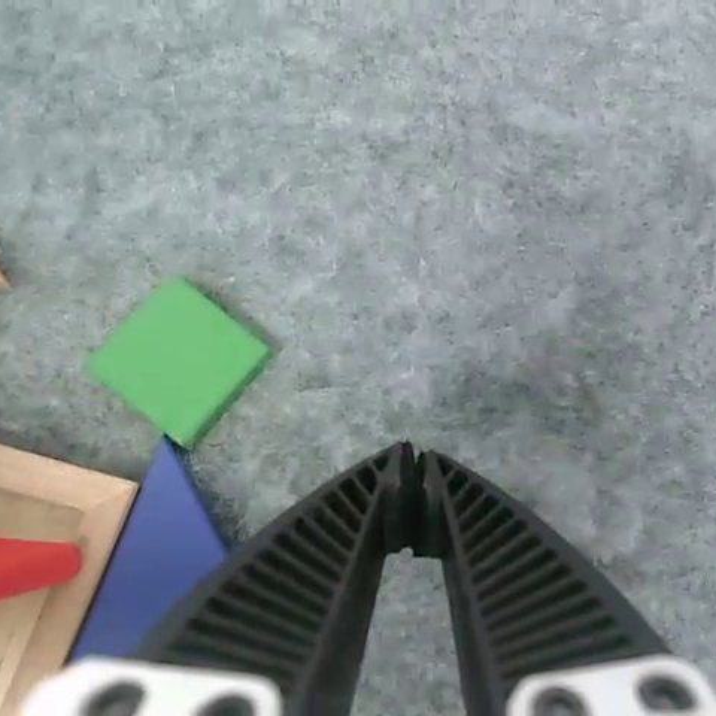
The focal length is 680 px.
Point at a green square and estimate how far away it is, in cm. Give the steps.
Location: (181, 358)
Endpoints: (126, 319), (230, 402)
Apparent size = sqrt((230 - 126)**2 + (402 - 319)**2) = 133 px
Real size ~ 3.7 cm
Distance = focal length * real size / apparent size = 680 * 3.7 / 133 = 18.9 cm
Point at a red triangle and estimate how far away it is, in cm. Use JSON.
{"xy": [8, 567], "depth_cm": 15.6}
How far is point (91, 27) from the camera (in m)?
0.220
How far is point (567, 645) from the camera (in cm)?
8.0
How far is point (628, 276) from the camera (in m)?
0.220
